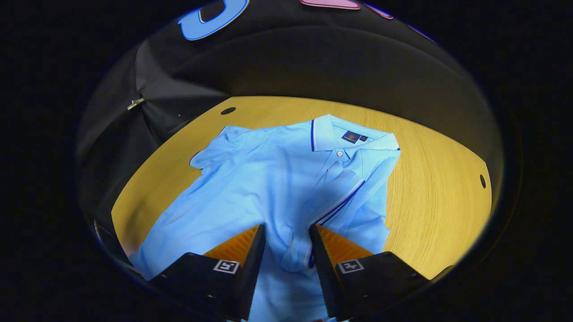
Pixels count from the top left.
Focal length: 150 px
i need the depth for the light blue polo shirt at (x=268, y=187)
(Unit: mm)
about 190mm

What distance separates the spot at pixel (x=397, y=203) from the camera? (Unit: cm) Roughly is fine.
about 14cm

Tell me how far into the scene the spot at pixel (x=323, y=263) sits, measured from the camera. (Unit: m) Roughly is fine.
about 0.08m

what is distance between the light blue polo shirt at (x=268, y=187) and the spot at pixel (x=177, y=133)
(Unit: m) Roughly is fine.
about 0.44m

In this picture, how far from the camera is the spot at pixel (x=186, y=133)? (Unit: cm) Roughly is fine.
about 36cm

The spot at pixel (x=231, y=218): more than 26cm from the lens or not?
no

